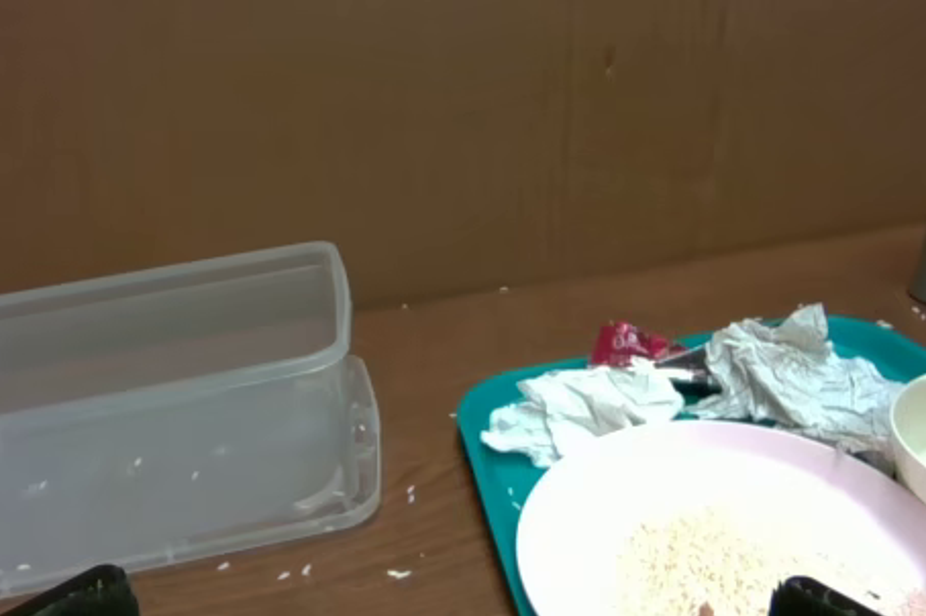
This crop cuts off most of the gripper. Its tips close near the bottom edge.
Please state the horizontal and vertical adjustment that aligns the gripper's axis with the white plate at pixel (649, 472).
Right: 10.6 cm; down: 13.6 cm
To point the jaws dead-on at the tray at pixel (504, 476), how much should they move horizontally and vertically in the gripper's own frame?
Right: 2.9 cm; down: 15.0 cm
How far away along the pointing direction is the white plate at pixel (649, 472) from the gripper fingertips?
22.7 cm
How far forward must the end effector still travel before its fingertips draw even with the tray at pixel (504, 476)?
24.4 cm
